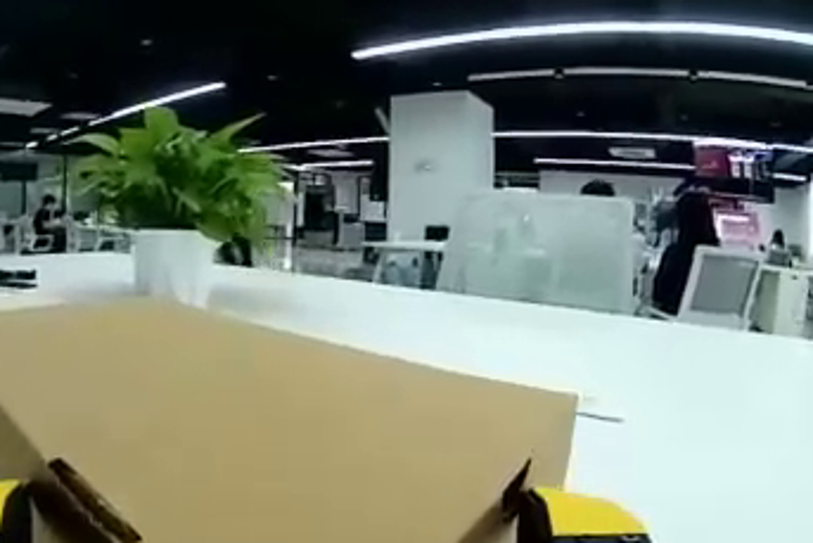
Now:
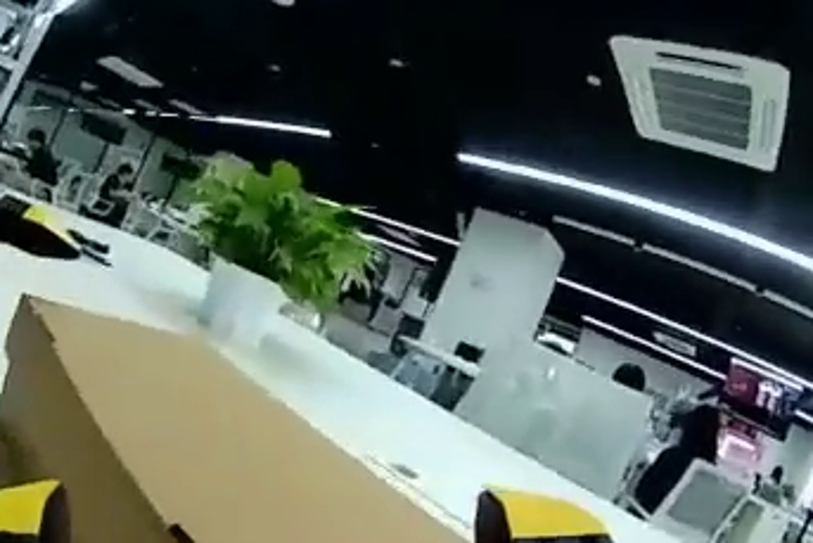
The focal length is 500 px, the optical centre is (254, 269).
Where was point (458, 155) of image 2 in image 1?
[354, 54]
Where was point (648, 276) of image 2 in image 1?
[580, 98]
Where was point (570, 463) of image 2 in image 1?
[576, 296]
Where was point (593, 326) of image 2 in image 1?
[549, 165]
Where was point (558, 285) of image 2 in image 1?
[498, 140]
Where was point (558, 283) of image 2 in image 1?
[497, 138]
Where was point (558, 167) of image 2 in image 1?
[453, 27]
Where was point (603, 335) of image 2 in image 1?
[561, 170]
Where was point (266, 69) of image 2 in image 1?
[140, 47]
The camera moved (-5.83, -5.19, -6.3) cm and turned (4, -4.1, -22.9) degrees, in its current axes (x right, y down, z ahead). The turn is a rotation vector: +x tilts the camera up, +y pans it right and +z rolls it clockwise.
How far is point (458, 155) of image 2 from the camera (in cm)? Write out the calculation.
Same point in image 1: (354, 54)
Lens distortion: too large to triangulate
Depth ≈ 431.6 cm
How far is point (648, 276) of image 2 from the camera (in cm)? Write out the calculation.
Same point in image 1: (580, 98)
Lens distortion: too large to triangulate
Depth ≈ 434.3 cm
